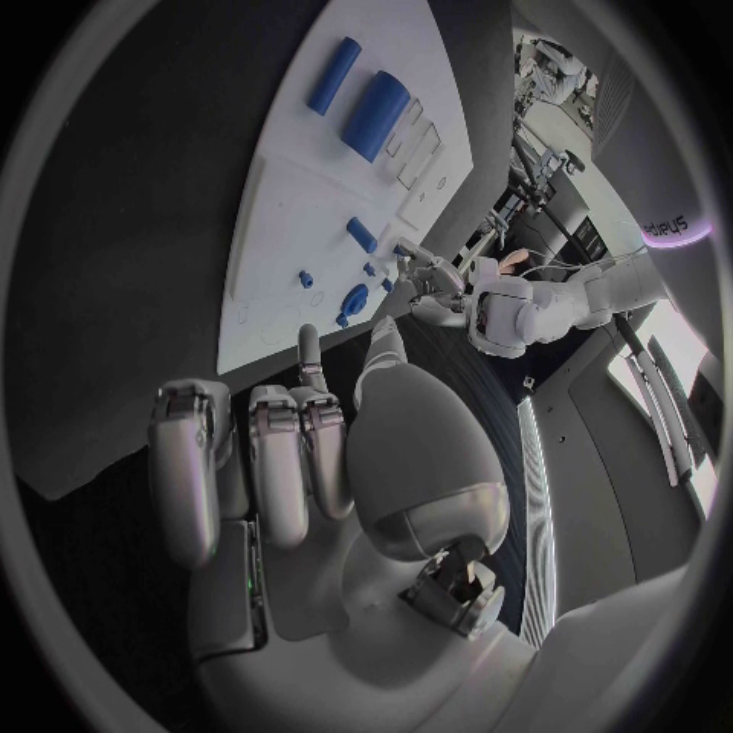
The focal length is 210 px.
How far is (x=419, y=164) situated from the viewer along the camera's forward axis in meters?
0.199

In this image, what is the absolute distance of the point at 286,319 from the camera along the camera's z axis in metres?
0.260

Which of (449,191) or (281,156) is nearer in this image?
(281,156)

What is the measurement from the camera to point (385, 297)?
494mm

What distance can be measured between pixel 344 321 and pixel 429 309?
15.0 centimetres

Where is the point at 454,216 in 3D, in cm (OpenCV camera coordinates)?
(23.5, -30.2, 43.4)

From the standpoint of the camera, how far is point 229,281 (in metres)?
0.156

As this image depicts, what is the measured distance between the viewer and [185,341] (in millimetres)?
169

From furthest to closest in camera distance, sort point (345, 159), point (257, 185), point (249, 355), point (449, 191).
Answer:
1. point (449, 191)
2. point (249, 355)
3. point (345, 159)
4. point (257, 185)

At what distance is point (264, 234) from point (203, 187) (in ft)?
0.192

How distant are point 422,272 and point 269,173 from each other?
28.4 centimetres

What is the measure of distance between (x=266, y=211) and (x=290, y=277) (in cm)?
7.0

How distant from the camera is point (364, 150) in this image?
13.0cm

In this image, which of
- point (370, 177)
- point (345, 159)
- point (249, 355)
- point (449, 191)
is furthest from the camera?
point (449, 191)

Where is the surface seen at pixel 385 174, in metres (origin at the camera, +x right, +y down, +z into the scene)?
(0.028, -0.173, 0.193)

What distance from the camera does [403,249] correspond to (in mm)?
317

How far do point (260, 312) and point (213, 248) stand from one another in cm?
8.3

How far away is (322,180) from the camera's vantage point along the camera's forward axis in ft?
0.486

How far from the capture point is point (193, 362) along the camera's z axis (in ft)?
0.632

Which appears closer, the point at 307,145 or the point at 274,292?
the point at 307,145

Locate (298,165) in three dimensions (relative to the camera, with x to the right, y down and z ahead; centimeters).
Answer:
(-4.8, -12.5, 12.7)
